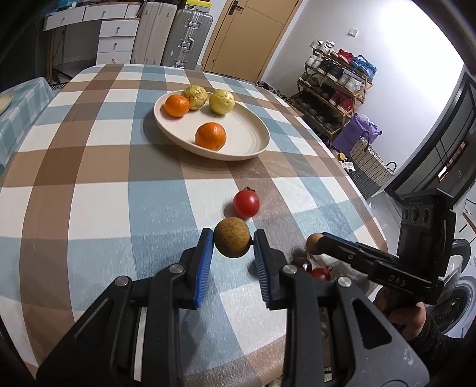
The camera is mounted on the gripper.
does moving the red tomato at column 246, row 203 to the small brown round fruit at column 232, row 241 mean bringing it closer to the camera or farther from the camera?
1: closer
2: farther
1

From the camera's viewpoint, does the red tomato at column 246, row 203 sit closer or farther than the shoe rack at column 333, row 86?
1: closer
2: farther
1

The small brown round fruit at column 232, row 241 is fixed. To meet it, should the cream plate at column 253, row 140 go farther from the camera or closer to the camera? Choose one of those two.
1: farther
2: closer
2

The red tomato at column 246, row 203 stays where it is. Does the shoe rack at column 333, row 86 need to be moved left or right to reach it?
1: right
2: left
2

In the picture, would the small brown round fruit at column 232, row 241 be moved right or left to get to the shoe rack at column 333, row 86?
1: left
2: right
2

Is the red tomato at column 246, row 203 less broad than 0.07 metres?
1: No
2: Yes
2

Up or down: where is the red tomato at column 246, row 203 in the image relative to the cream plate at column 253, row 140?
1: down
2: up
1

